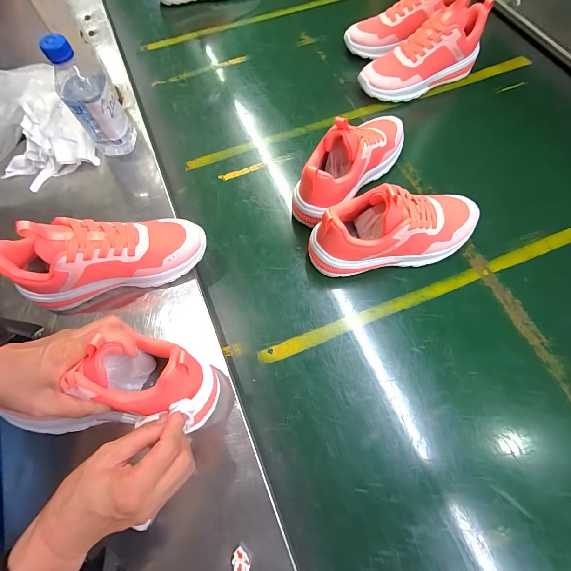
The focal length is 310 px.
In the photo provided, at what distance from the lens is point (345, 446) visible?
365 mm

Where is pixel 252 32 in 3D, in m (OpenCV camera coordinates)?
(-0.072, -0.555, 0.650)

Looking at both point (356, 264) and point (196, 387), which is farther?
point (356, 264)

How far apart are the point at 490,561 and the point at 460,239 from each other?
1.175 feet

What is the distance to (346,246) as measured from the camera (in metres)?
0.38

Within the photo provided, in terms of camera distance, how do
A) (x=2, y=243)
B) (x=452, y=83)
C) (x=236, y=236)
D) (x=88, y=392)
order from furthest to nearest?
1. (x=452, y=83)
2. (x=236, y=236)
3. (x=2, y=243)
4. (x=88, y=392)

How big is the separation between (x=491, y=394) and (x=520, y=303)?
0.441 ft

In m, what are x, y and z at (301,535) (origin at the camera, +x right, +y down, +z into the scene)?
(0.016, 0.267, 0.337)

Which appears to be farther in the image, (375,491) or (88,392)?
(375,491)

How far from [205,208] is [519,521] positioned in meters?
0.55

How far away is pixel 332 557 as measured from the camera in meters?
0.33

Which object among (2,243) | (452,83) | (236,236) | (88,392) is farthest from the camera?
(452,83)

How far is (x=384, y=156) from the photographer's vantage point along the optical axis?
0.47 meters

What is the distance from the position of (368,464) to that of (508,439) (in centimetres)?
16.4

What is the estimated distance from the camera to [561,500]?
344 millimetres

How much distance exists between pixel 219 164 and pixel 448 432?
0.51 metres

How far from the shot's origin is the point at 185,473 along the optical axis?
0.849ft

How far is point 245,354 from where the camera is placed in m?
0.40

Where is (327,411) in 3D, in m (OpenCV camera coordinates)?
(0.050, 0.152, 0.379)

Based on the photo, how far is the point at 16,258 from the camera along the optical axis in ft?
1.13

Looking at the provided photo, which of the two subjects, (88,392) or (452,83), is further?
(452,83)

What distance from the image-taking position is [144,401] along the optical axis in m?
0.28

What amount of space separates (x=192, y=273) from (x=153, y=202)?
0.28 m
